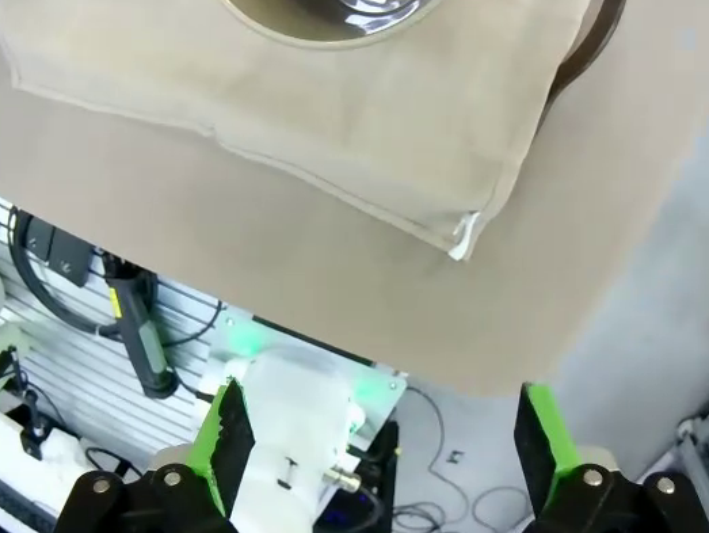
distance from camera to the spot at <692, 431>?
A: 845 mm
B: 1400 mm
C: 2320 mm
B: 1400 mm

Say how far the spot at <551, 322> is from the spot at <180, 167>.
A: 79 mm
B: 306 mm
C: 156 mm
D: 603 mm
B: 306 mm

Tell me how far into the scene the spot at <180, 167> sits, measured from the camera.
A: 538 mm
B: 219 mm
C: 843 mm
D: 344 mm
D: 344 mm

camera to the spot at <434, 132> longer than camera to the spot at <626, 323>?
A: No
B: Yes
A: No

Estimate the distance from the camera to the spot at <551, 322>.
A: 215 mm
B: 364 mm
B: 364 mm

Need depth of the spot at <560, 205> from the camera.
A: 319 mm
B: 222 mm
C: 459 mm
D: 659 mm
A: 319 mm

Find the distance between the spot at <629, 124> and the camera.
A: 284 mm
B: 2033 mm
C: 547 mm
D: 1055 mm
A: 284 mm

